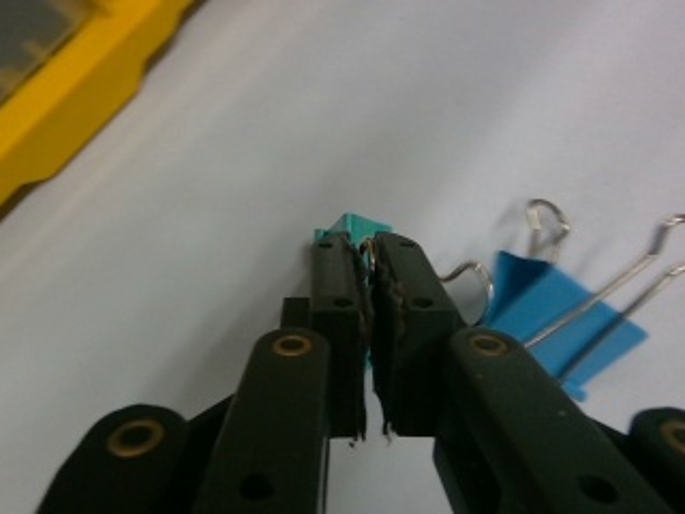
[request] How far into the scene is point (153, 384), counting from the camera? Tell me briefly.
[reply] The range from the camera to point (153, 384) is 14.7 cm.
[request] How far is point (200, 189) from where the picture was taken? Tell me briefly.
[reply] The depth of point (200, 189) is 16.6 cm.
[request] Could you estimate how much farther point (568, 26) is from the camera than point (343, 330)? Use a full sentence.
[reply] With point (343, 330) set to zero depth, point (568, 26) sits at 9.6 cm.
[request] Point (153, 384) from point (328, 228), distance? Tell me briefly.
[reply] Between point (153, 384) and point (328, 228), the distance is 7.7 cm.
[request] What's the distance to point (328, 228) from the camera position? Tell me briefly.
[reply] The image puts point (328, 228) at a depth of 15.9 cm.
